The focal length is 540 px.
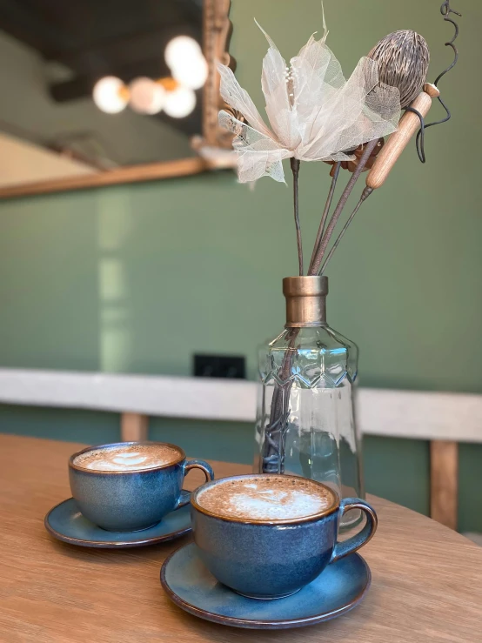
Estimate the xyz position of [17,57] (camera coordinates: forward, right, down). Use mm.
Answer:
(1529, -630, -744)

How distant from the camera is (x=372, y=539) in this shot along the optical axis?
58cm

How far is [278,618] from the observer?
389 mm

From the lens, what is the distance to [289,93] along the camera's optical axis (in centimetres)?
60

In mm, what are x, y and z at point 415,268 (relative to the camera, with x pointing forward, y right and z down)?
(1118, 360, -109)

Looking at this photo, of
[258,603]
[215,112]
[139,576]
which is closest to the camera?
[258,603]

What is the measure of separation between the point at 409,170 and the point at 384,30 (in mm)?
301

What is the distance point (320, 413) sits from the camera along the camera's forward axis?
608 millimetres

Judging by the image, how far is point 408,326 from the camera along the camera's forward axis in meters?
1.13

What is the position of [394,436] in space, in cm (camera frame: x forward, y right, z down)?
(109, 31, 23)

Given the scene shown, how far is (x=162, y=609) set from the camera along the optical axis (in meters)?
0.44

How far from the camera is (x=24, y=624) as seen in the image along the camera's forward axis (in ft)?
1.39

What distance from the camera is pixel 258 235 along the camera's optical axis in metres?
1.27

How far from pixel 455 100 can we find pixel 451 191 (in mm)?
177

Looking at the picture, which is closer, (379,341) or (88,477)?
(88,477)

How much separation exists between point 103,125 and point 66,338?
0.58 metres

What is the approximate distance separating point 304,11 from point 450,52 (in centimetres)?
34

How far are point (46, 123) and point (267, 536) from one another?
1.44 metres

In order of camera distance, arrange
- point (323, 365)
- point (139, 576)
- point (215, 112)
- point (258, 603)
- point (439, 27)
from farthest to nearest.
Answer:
point (215, 112)
point (439, 27)
point (323, 365)
point (139, 576)
point (258, 603)

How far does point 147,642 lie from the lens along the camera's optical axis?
40 centimetres

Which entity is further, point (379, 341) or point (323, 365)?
point (379, 341)

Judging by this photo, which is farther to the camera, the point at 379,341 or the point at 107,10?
the point at 107,10

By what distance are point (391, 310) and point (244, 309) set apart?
34 cm
